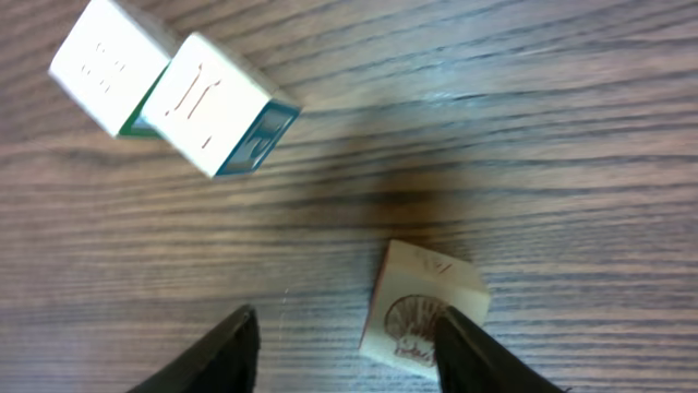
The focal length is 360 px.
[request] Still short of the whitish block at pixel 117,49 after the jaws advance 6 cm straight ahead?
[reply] No.
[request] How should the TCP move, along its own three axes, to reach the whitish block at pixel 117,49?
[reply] You'd move 0.068 m left, 0.067 m up and 0.041 m forward.
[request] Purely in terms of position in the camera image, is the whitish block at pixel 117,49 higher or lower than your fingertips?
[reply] The whitish block at pixel 117,49 is higher in the camera image.
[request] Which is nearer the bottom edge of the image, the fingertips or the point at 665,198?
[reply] The fingertips are nearer the bottom of the image than the point at 665,198.
